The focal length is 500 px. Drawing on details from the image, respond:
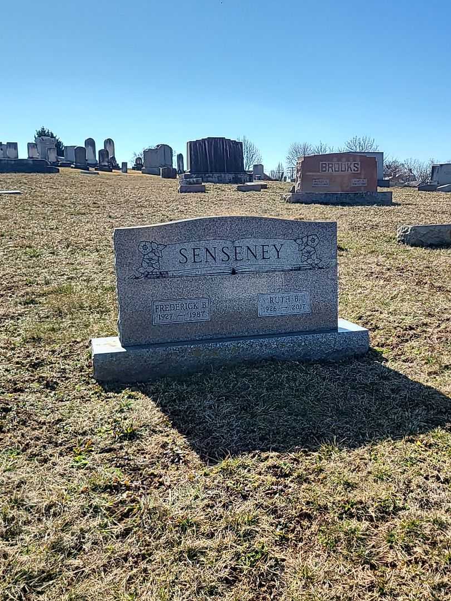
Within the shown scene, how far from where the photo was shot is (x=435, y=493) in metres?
2.55

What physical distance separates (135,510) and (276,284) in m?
2.41

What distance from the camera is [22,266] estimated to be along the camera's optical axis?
723cm

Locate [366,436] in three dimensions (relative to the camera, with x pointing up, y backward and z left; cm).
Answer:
(-85, -309, -88)

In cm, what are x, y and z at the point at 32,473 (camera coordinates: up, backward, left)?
(-95, -273, 106)

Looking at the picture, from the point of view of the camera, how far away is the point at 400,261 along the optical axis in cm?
765

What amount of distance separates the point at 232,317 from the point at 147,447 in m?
1.56

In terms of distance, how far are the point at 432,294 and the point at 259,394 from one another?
11.2 ft

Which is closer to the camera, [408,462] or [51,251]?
[408,462]

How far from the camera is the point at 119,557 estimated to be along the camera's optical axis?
2165mm

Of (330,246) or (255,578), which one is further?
(330,246)

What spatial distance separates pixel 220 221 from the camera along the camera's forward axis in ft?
13.7

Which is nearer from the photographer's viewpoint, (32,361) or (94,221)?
(32,361)

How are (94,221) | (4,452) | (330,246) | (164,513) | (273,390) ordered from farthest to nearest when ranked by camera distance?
(94,221) → (330,246) → (273,390) → (4,452) → (164,513)

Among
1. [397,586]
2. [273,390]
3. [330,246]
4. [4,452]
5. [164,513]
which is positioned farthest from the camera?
[330,246]

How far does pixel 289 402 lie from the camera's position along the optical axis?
11.5 ft

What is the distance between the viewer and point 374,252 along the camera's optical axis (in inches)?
324

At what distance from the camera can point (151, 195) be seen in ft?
51.4

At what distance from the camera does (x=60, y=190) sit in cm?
1603

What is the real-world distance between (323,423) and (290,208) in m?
10.5

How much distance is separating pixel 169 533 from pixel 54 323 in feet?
11.0

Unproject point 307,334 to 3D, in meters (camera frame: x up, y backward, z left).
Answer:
(-0.30, -4.37, -0.72)

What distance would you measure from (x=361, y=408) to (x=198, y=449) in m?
1.21
